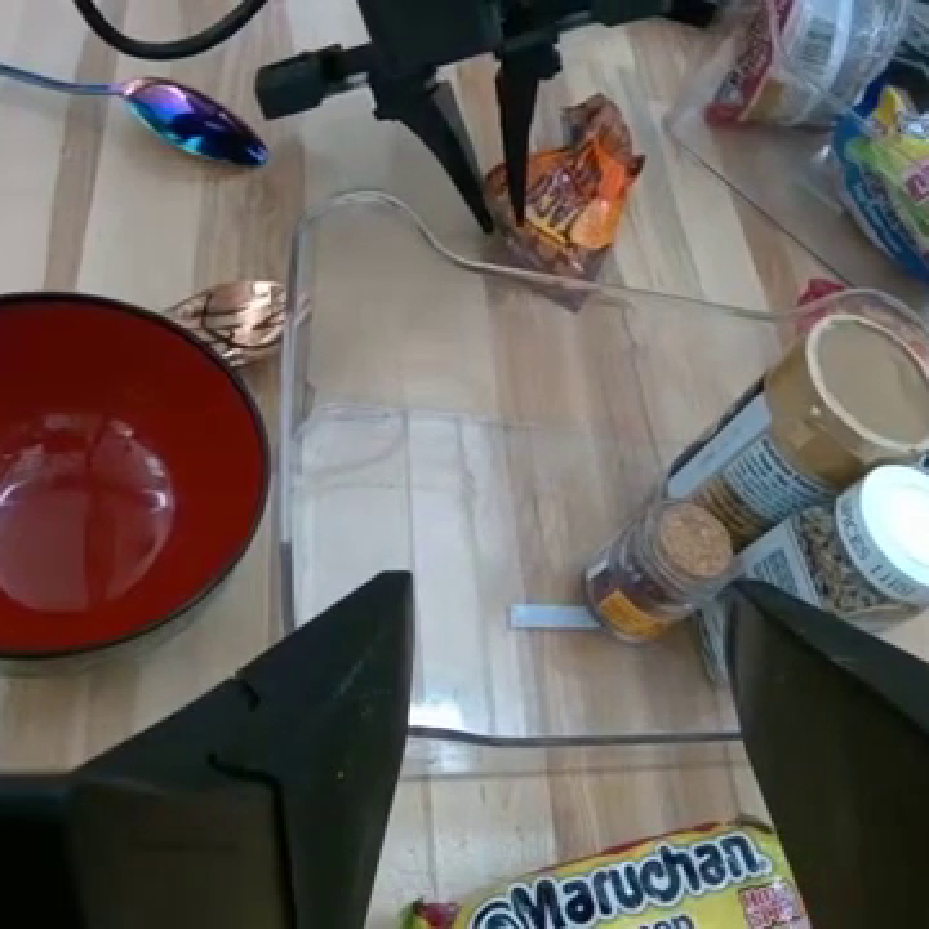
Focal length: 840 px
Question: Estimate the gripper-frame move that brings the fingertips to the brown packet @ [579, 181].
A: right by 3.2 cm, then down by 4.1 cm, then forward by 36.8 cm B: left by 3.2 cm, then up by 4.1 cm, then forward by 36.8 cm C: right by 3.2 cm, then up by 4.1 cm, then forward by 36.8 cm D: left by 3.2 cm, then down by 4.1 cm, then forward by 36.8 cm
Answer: C

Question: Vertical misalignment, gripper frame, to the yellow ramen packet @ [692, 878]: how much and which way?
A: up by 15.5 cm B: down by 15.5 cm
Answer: B

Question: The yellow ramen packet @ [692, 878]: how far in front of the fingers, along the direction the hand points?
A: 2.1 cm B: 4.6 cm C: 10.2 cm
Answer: C

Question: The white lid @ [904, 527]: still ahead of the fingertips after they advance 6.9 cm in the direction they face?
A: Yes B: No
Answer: A

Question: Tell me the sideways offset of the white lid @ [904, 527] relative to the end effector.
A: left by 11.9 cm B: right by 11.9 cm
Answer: B

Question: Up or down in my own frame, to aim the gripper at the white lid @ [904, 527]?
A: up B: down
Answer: B

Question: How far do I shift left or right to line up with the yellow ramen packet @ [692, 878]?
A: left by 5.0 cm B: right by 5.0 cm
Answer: B

